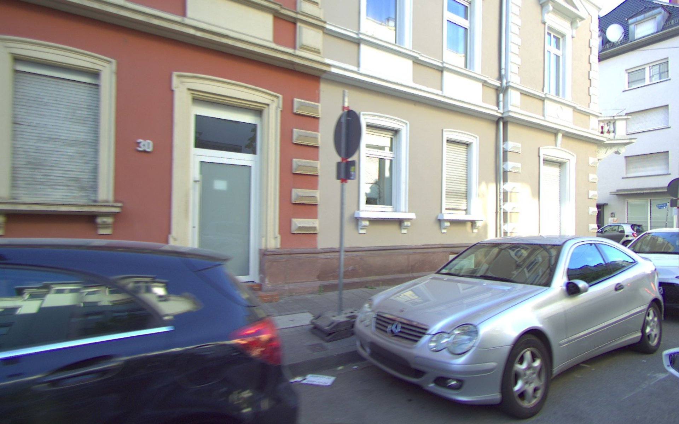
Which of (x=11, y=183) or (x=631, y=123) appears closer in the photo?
(x=11, y=183)

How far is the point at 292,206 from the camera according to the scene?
6470mm

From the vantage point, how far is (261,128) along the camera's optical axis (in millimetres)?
6196

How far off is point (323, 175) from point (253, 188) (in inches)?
53.2

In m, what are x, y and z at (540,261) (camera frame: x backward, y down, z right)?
(-5.26, 0.69, 3.00)

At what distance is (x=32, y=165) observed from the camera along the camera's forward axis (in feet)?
15.4

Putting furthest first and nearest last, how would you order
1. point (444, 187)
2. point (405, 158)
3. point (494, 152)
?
point (494, 152), point (444, 187), point (405, 158)

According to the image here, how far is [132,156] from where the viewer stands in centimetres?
513

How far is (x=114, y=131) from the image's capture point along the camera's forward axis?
5001 mm

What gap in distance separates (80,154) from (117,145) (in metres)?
0.50

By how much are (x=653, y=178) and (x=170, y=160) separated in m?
27.0

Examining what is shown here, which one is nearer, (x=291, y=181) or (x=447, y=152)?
(x=291, y=181)

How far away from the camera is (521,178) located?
989 cm

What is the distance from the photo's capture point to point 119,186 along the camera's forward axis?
5060mm

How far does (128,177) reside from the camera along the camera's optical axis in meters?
5.10

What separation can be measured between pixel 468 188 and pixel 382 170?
2.44m

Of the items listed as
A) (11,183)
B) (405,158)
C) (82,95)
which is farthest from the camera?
(405,158)

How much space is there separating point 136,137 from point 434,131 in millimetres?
6231

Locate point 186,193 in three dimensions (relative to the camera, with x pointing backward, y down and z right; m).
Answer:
(-5.74, -0.33, -2.56)

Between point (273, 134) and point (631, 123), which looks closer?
point (273, 134)

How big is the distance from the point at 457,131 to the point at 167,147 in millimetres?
6682

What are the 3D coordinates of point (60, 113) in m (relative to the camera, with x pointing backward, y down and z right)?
(-4.88, -1.36, -3.94)

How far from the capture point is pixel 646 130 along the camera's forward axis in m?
21.7
